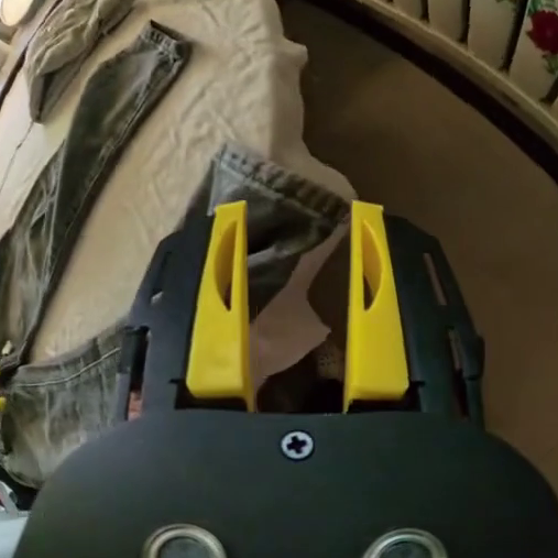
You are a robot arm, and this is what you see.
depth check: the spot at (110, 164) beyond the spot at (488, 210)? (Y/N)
N
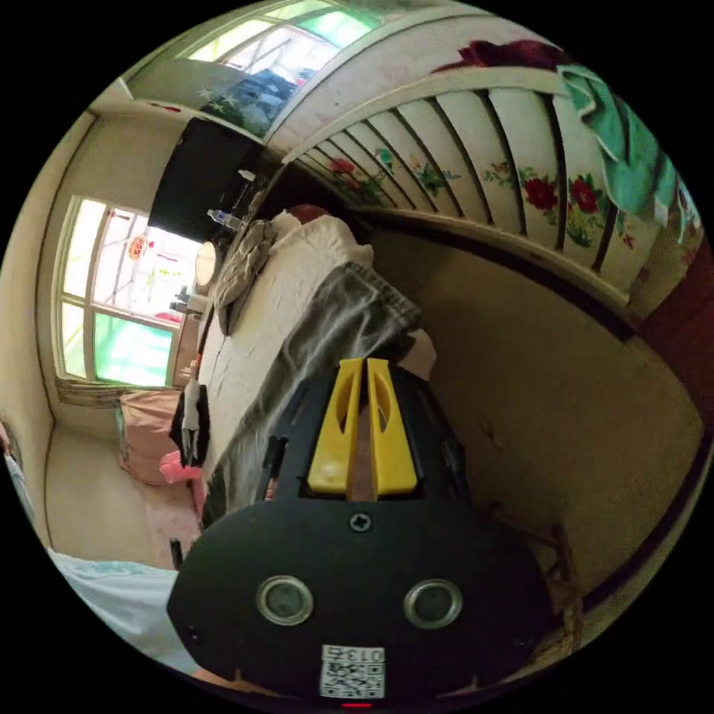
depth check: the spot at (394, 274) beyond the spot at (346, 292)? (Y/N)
Y
